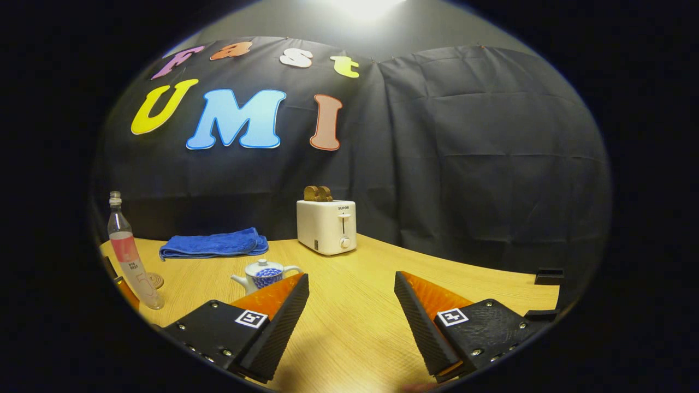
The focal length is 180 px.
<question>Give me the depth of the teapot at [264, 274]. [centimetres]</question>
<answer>19.4 cm</answer>
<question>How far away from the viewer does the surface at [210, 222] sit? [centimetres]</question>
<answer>45.2 cm</answer>
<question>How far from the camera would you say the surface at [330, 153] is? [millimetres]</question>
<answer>714 mm</answer>
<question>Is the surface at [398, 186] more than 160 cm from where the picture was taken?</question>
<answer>no</answer>
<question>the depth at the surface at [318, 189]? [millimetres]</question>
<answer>523 mm</answer>
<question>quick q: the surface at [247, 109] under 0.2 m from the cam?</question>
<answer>no</answer>
